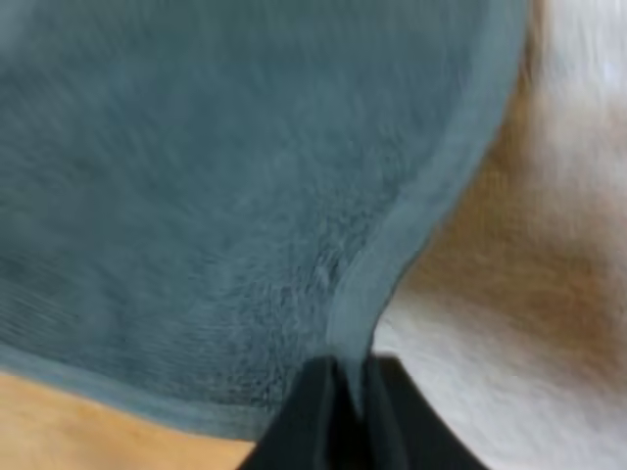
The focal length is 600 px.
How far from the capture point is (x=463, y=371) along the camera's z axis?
21.2 centimetres

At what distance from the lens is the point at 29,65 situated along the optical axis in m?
0.313

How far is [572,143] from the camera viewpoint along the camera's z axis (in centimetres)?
18.4

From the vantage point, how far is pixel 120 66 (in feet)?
0.943

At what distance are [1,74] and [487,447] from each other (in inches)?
11.72

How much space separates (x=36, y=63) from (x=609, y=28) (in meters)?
0.270

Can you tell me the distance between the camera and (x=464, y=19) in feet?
0.712

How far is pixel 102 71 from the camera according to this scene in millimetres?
292

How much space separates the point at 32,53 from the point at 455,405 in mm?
271

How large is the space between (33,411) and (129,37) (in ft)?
0.635

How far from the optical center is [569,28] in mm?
180

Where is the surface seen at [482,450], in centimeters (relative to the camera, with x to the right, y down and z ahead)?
(5.7, 7.3, 21.2)

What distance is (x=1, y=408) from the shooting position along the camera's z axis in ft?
1.042

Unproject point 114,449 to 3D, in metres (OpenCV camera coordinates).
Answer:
(-0.098, 0.098, 0.286)

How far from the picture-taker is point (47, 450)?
306 mm

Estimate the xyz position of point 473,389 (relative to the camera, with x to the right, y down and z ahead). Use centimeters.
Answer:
(5.3, 5.1, 21.0)
